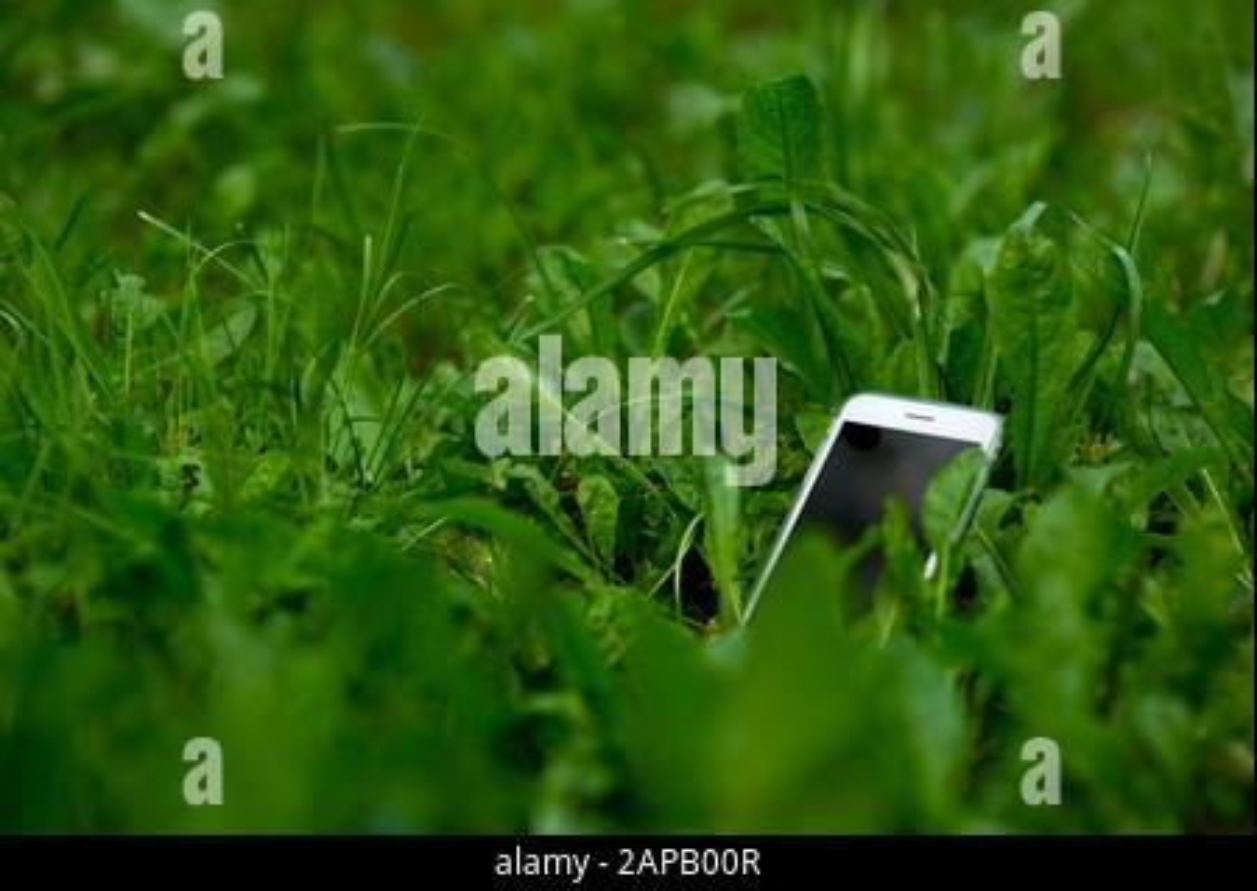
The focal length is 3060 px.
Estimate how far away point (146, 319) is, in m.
1.367
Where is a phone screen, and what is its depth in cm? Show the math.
Position in the image: (872, 484)
Opposite edges: (791, 537), (942, 437)
Apparent size = sqrt((942 - 791)**2 + (537 - 437)**2) = 181 px
Actual size ~ 7.6 cm
Depth = focal length * actual size / apparent size = 3060 * 7.6 / 181 = 128.5 cm
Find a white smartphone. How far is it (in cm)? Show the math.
Position in the image: (881, 470)
Opposite edges: (744, 613), (976, 409)
Apparent size = sqrt((976 - 744)**2 + (613 - 409)**2) = 309 px
Actual size ~ 13.0 cm
Depth = focal length * actual size / apparent size = 3060 * 13.0 / 309 = 128.7 cm
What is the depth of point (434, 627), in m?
1.156
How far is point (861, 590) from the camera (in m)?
1.249
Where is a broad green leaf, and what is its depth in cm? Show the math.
Position in the image: (1032, 339)
Opposite edges: (1029, 210), (1037, 484)
Apparent size = sqrt((1037 - 1029)**2 + (484 - 210)**2) = 274 px
Actual size ~ 11.8 cm
Depth = focal length * actual size / apparent size = 3060 * 11.8 / 274 = 131.8 cm
